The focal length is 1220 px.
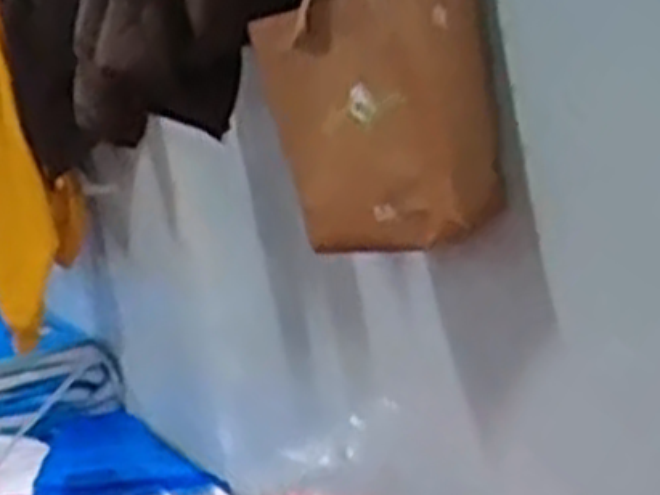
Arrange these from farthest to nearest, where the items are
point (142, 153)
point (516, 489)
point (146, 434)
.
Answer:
point (146, 434)
point (142, 153)
point (516, 489)

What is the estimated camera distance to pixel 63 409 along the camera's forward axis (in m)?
2.350

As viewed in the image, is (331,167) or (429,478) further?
(429,478)

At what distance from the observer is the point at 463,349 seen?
1.356 m

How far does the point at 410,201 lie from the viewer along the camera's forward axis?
3.907 feet

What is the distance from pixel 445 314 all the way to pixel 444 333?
0.037 metres

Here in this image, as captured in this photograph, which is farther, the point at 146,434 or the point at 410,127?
the point at 146,434

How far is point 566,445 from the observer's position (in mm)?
1316

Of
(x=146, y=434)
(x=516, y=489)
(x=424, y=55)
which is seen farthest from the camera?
(x=146, y=434)

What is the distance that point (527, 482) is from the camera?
138.4 centimetres

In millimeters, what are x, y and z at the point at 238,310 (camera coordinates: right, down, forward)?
(-140, 97, 1878)

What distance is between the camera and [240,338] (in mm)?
1920

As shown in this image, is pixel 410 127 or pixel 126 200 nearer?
pixel 410 127

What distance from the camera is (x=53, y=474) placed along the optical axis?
2.102m

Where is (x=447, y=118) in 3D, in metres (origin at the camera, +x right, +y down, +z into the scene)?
(0.116, -0.127, 1.203)

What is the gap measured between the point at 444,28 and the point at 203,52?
15.00 inches

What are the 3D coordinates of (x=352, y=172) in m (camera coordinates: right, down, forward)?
(0.023, -0.076, 1.248)

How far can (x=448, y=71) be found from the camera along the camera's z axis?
3.935 ft

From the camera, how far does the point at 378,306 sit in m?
1.485

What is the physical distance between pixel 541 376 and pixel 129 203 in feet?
3.347

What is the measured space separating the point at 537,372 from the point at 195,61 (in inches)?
21.61

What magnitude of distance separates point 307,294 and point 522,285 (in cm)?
51.6

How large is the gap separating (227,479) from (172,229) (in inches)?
17.22
